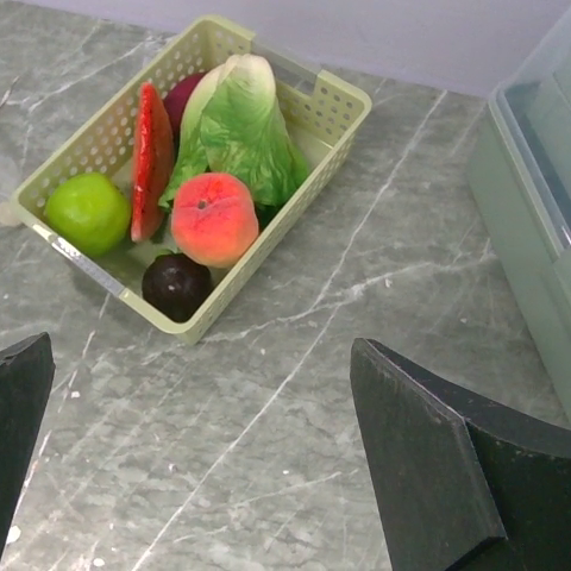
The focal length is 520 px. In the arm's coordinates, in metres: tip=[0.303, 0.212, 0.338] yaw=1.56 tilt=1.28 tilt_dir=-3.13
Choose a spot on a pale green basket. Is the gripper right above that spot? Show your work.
Pale green basket: pixel (325, 110)
Going straight down, the gripper lands at: (246, 453)
Offset right in the picture: about 0.087 m
Offset up in the picture: about 0.329 m
Picture right, in the arm's axes = (cos(yaw), sin(yaw)) = (cos(1.56), sin(1.56)) = (0.011, 1.000)
Picture up, in the arm's axes = (-sin(yaw), cos(yaw)) = (-1.000, 0.011)
Move = offset right * picture right + offset up * picture up = 0.087 * (0.011, 1.000) + 0.329 * (-1.000, 0.011) = (-0.328, 0.091) m
New position = tip + move = (0.303, 0.212) + (-0.328, 0.091) = (-0.025, 0.303) m
Length of the move = sqrt((-0.328)^2 + 0.091^2) = 0.340 m
Lined up (within 0.02 m)? 0.340 >= 0.02, so no
